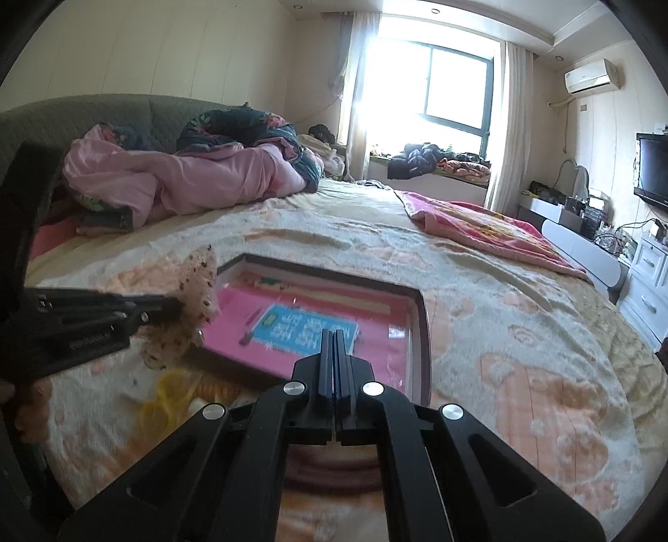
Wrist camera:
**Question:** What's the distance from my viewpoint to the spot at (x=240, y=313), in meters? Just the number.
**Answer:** 0.33

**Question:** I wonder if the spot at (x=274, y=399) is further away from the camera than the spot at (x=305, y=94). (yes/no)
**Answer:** no

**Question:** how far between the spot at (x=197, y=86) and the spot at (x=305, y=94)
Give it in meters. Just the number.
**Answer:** 1.48

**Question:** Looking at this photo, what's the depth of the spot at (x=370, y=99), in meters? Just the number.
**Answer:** 2.21

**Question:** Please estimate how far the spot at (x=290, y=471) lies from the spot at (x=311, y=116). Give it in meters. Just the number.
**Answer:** 3.10

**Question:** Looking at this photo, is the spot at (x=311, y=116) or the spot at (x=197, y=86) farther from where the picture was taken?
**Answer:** spot at (x=311, y=116)

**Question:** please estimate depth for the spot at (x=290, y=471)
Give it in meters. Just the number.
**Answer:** 0.15

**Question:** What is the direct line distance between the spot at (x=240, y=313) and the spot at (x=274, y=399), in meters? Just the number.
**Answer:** 0.27

